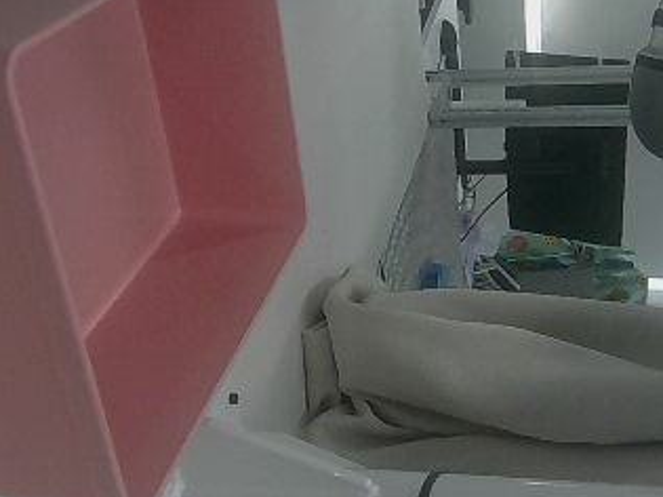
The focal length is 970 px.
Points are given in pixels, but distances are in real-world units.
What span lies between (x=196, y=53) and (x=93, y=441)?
1.078 feet

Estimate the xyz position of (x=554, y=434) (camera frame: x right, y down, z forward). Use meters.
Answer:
(0.233, 0.194, 1.010)

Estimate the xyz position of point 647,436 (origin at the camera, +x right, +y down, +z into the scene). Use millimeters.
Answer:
(327, 195, 1002)

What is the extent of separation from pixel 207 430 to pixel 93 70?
0.878 ft

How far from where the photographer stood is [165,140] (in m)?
0.728

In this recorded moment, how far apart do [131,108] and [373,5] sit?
2.604 feet

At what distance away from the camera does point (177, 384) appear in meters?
0.569

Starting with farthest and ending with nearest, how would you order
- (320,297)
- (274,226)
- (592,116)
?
(592,116), (320,297), (274,226)

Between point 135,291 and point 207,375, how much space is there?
0.123 metres

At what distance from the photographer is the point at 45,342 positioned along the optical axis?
42.6 centimetres

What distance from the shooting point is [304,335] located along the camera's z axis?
3.540 feet

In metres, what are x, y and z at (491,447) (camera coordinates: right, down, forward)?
(0.171, 0.212, 1.038)

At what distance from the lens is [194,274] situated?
68.0 cm

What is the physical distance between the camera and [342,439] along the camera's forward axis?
3.477 ft

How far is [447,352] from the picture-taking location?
3.350ft

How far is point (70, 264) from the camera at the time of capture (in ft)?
1.985

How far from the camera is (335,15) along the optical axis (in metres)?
1.194

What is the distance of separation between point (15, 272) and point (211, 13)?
1.030 feet

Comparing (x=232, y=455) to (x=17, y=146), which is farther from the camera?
(x=232, y=455)

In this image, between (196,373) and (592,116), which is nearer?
(196,373)

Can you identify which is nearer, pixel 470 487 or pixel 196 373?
pixel 196 373

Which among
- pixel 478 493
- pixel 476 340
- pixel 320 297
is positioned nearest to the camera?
pixel 478 493

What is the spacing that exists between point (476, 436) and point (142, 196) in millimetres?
522
